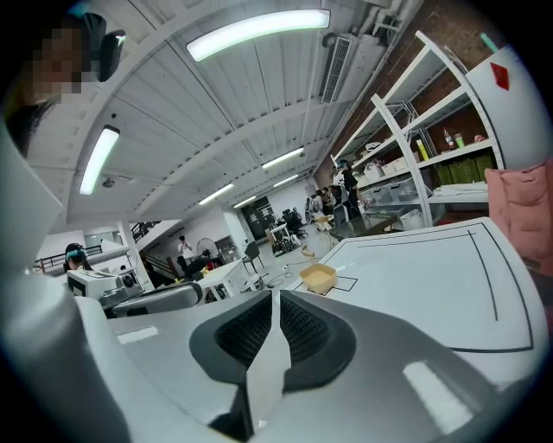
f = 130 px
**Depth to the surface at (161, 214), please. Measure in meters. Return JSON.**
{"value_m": 3.59}

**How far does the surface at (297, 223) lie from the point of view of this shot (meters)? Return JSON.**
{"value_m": 5.25}

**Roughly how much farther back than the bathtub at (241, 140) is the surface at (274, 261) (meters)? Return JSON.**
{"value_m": null}

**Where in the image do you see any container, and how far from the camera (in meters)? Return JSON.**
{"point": [318, 277], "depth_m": 0.56}

